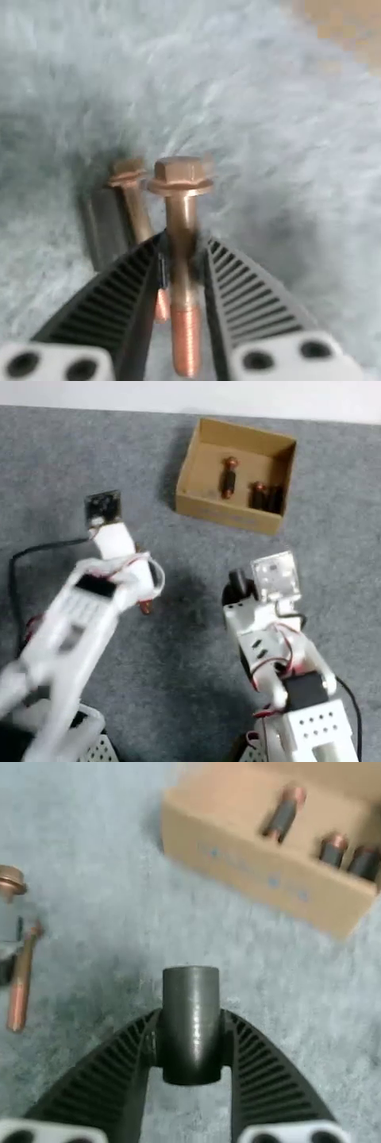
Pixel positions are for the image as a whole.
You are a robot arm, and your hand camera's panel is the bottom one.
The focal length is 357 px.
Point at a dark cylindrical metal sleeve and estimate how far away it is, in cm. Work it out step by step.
Pixel: (191, 1000)
Edge pixels: (191, 966), (191, 1085)
Span in pixels = 1085 − 966 = 119 px
True span ≈ 3.6 cm
Depth = focal length × true span / span in pixels = 357 × 3.6 / 119 = 10.8 cm
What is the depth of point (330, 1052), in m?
0.206
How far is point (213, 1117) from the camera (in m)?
0.187
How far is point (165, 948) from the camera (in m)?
0.239
